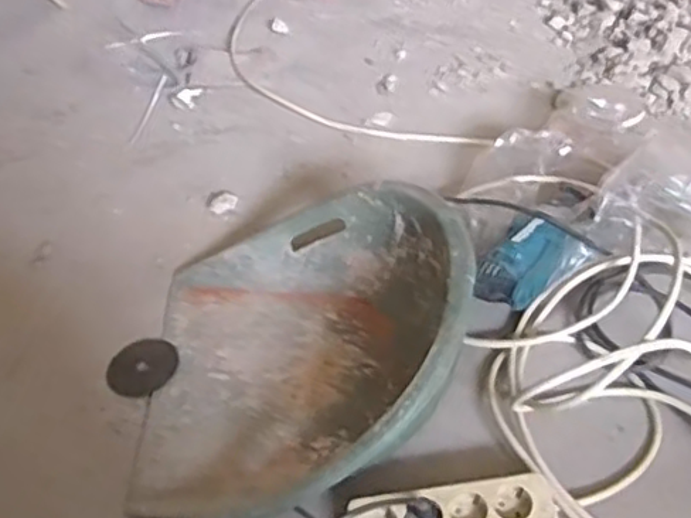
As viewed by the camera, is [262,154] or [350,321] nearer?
[350,321]

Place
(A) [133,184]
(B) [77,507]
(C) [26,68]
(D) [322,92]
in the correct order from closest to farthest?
(B) [77,507] < (A) [133,184] < (D) [322,92] < (C) [26,68]

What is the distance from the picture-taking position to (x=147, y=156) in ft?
4.277

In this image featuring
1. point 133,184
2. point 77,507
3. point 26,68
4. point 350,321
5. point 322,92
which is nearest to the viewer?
point 77,507

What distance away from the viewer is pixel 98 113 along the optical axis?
1.450 m

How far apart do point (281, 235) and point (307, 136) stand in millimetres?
310

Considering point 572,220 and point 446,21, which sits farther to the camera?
point 446,21

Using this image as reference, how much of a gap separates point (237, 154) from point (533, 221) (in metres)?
0.517

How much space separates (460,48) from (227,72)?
0.444 m

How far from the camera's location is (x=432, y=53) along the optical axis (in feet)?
4.945

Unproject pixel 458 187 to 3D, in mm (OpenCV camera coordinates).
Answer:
(167, -106, 1170)

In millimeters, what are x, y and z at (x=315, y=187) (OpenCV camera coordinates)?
(-47, -109, 1206)

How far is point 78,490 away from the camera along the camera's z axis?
840mm

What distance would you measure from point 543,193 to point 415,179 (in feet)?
0.687

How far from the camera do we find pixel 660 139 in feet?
3.301

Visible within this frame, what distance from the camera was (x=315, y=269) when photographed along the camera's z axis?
106.2cm

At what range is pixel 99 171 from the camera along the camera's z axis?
1275 millimetres

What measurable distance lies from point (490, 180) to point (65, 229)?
0.630 metres

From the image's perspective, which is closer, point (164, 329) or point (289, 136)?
point (164, 329)

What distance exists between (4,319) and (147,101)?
51.2cm

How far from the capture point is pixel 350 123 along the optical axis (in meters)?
1.342

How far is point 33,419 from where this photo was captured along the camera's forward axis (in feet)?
3.050

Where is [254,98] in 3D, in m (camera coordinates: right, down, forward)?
(-0.163, -0.287, 1.411)
